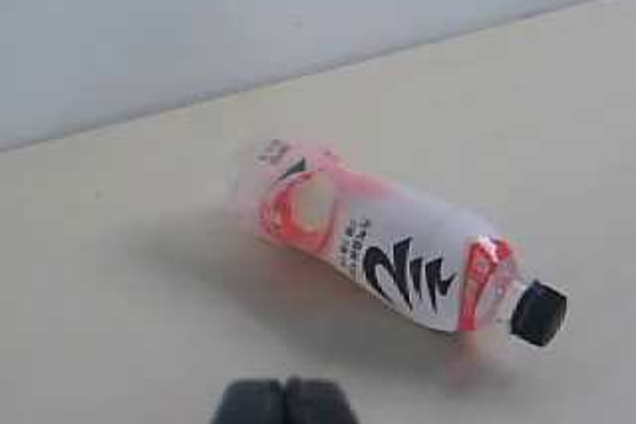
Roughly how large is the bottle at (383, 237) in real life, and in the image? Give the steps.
True span ≈ 20.1 cm
Edges: (237, 164), (559, 325)
Apparent span = sqrt((559 - 237)^2 + (325 - 164)^2) = 360 px
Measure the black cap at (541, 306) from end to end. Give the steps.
True span ≈ 2.8 cm
Edges: (526, 338), (551, 288)
Apparent span = sqrt((551 - 526)^2 + (338 - 288)^2) = 56 px
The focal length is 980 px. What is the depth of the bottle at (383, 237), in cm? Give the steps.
Depth = focal length * true span / apparent span = 980 * 20.1 / 360 = 54.7 cm
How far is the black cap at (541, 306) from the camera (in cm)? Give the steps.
Depth = focal length * true span / apparent span = 980 * 2.8 / 56 = 49.0 cm
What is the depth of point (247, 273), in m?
0.57
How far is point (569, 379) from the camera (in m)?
0.51
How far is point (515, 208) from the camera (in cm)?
63.5
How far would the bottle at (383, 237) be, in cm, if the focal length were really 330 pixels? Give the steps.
Depth = focal length * true span / apparent span = 330 * 20.1 / 360 = 18.4 cm
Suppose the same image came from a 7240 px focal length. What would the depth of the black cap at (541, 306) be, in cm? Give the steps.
Depth = focal length * true span / apparent span = 7240 * 2.8 / 56 = 362.0 cm
